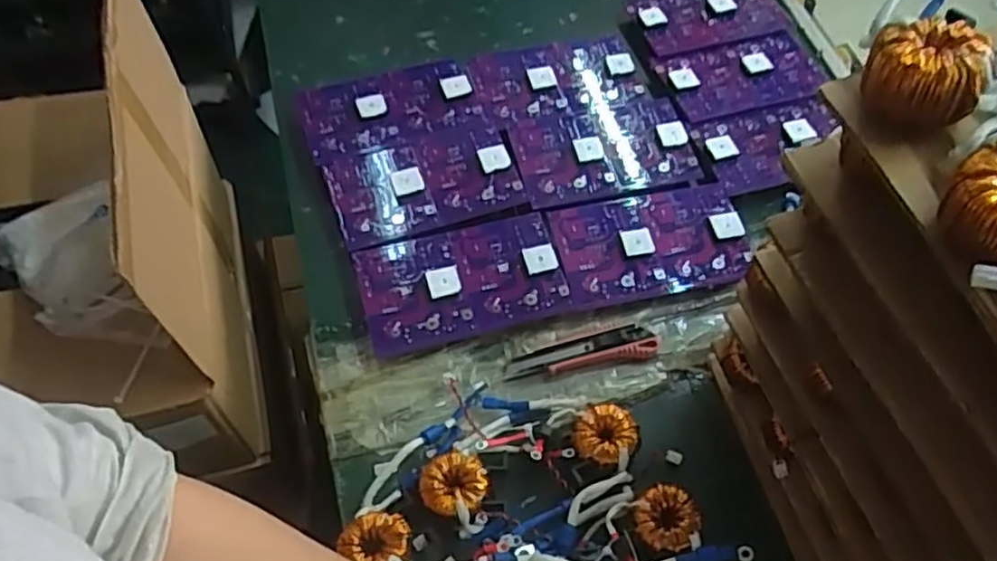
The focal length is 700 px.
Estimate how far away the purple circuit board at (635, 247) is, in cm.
74.2
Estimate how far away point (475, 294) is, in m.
0.70
